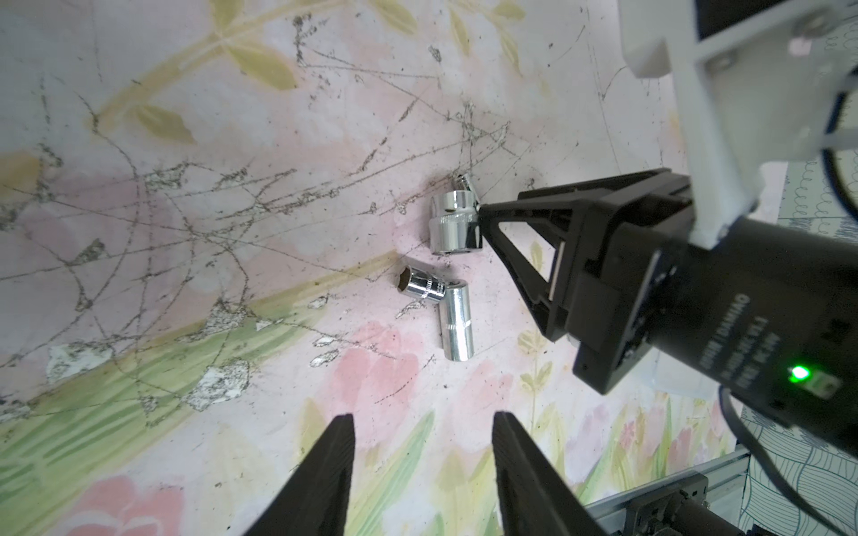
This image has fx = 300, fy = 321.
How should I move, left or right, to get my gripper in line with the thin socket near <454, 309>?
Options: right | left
right
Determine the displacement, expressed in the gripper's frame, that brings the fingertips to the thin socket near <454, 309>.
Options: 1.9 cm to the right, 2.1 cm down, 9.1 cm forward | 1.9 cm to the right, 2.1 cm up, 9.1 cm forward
1.9 cm to the right, 2.1 cm down, 9.1 cm forward
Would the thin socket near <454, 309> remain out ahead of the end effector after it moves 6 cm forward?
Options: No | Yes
Yes
